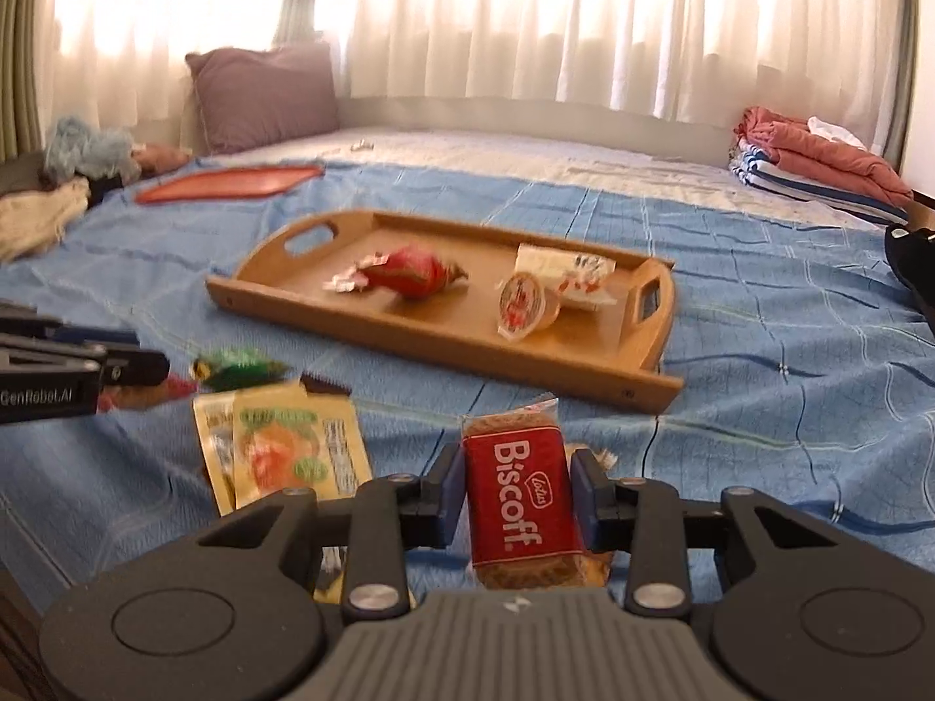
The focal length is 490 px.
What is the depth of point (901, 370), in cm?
33.4
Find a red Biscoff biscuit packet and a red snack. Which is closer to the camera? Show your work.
Red Biscoff biscuit packet: at (525, 538), depth ≈ 12.6 cm
Red snack: at (409, 271), depth ≈ 36.4 cm
Depths: 12.6 < 36.4
Answer: red Biscoff biscuit packet
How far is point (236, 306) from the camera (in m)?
0.353
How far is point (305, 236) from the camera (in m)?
0.509
